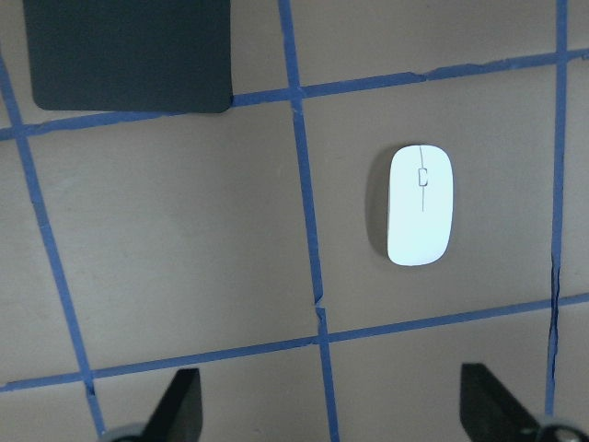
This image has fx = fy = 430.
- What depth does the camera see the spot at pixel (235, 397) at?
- 442 millimeters.
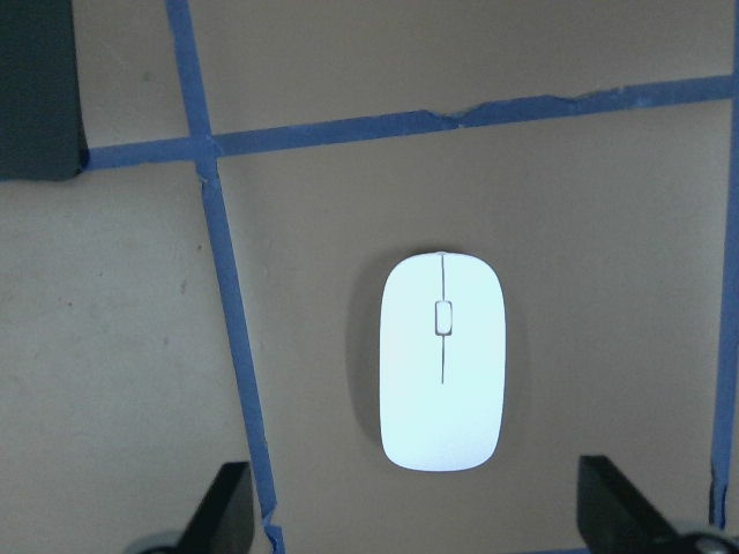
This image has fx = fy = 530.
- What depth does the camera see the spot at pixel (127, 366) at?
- 274 millimeters.
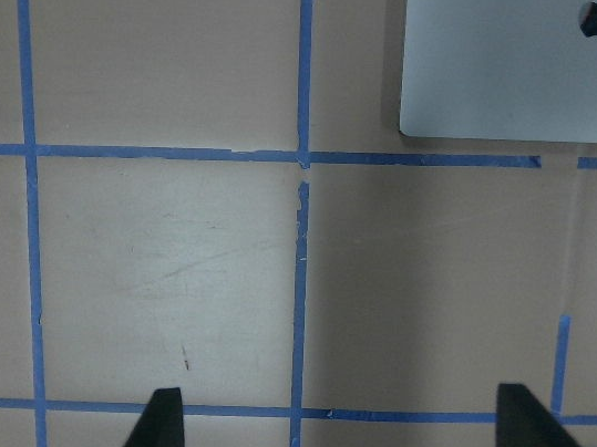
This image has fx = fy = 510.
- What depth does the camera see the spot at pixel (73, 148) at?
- 442 millimeters.
